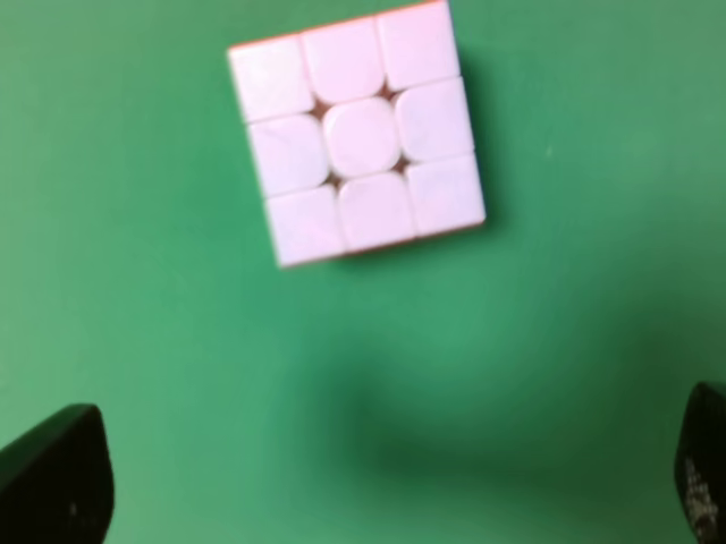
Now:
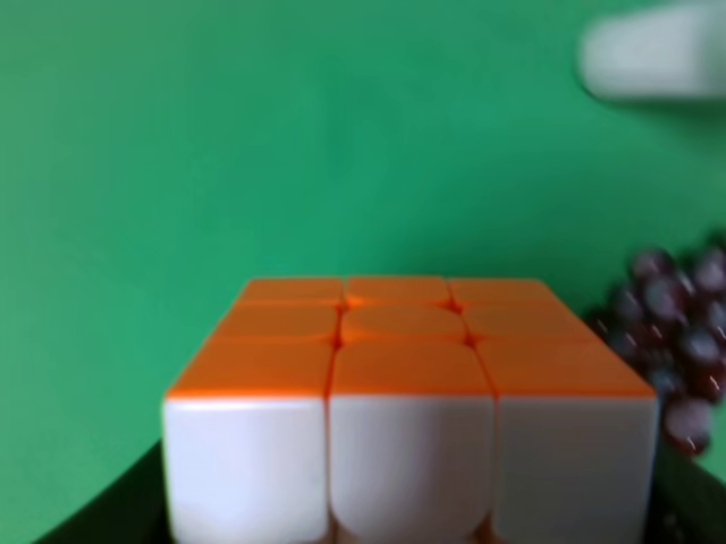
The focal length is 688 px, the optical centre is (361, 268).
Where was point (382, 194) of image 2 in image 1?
[721, 279]
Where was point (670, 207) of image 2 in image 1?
out of view
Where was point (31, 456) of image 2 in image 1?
[268, 505]
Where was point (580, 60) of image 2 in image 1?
out of view
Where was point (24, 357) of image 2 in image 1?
[284, 397]
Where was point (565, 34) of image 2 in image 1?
out of view
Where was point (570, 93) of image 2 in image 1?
out of view
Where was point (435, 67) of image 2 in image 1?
out of view
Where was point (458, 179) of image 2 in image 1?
out of view
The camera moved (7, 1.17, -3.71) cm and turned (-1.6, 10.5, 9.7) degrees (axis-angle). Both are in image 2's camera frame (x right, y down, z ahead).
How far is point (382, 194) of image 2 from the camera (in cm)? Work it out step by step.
Same point in image 1: (721, 279)
Lens distortion: small
Without the rotation = (721, 279) rotated by (1.6, -10.5, -9.7) degrees = (569, 213)
Parallax in x = 569 - 382 = 187 px
Pixels from centre = 569 - 361 = 208 px
Depth = (focal length * move right - pixels from centre * move ahead) / parallax = (688 * 7 - 208 * (-3.71)) / 187 = (4816 - (-771.68)) / 187 = 5587.68 / 187 = 29.9 cm
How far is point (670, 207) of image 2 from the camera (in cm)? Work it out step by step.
Same point in image 1: out of view, so can't triangulate
Estimated depth ≈ 34.6 cm
